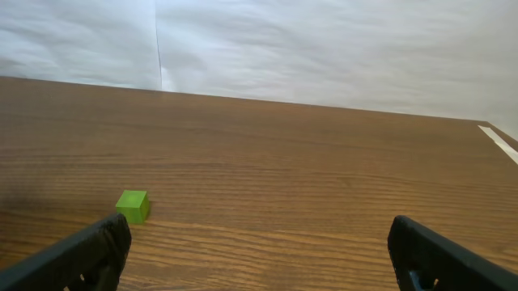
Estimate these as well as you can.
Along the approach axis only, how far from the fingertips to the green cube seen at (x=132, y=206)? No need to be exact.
15 centimeters
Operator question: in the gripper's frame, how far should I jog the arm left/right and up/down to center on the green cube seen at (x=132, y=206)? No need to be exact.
Left: 14 centimeters, then down: 12 centimeters
